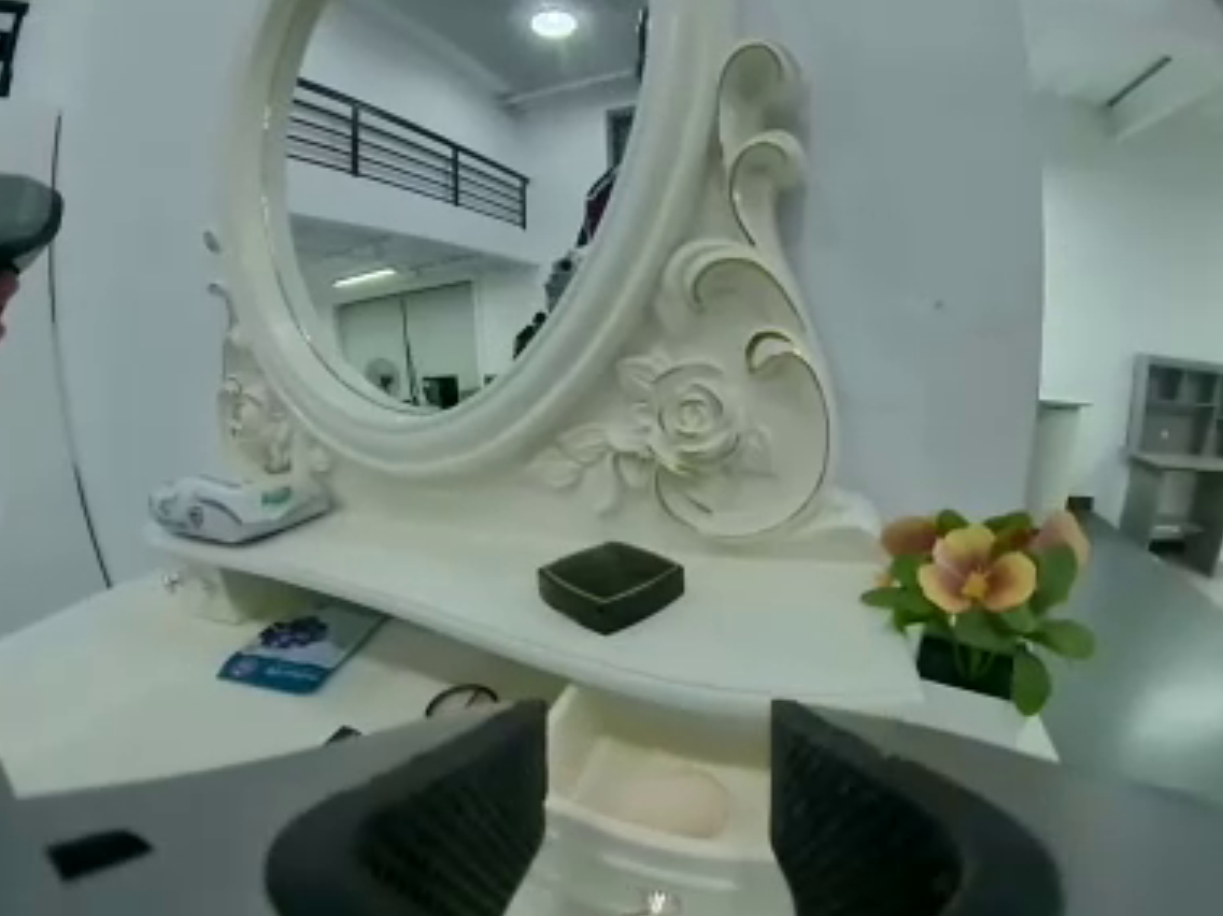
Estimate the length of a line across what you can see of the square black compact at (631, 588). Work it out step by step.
Actual size ≈ 8.0 cm
Edge pixels: (540, 588), (682, 588)
Apparent size = 682 − 540 = 142 px
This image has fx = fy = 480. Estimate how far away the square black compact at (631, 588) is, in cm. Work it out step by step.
Distance = focal length × actual size ÷ apparent size = 480 × 8.0 ÷ 142 = 27.0 cm
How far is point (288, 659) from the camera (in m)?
0.340
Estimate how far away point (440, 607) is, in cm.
27.0
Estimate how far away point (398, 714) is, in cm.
29.9
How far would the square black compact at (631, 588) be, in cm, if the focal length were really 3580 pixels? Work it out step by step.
Distance = focal length × actual size ÷ apparent size = 3580 × 8.0 ÷ 142 = 201.7 cm
